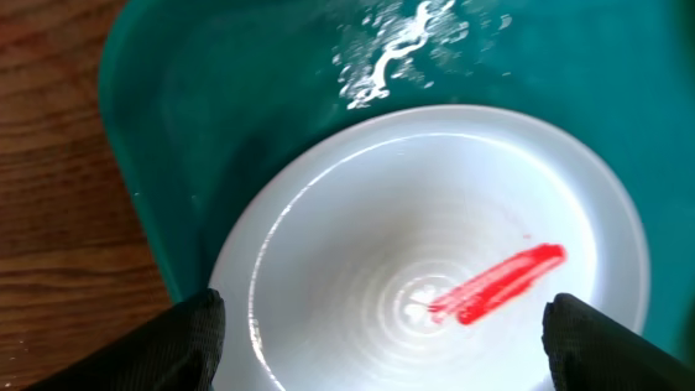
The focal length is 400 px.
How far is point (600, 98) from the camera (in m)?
0.174
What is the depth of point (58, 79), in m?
0.143
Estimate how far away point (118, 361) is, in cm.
6.1
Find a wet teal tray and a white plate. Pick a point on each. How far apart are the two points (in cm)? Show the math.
Wet teal tray: at (570, 42), depth ~ 16.5 cm
White plate: at (438, 188), depth ~ 16.7 cm
Offset across the image ~ 8.2 cm
Depth offset = 16.7 - 16.5 = 0.2 cm
Straight-line distance = sqrt(offset across the image**2 + depth offset**2) = sqrt(8.2**2 + 0.2**2) = 8.2 cm
